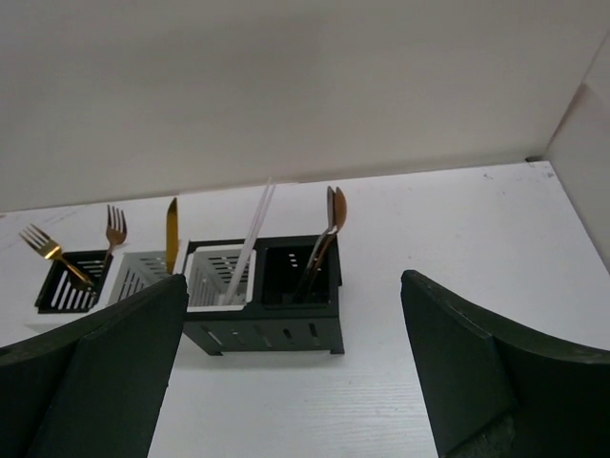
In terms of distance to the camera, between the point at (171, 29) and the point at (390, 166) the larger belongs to the point at (390, 166).
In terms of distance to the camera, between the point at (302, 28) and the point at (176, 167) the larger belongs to the point at (176, 167).
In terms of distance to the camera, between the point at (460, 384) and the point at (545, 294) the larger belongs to the point at (545, 294).
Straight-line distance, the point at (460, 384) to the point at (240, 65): 0.502 metres.
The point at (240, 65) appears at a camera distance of 0.502 metres.
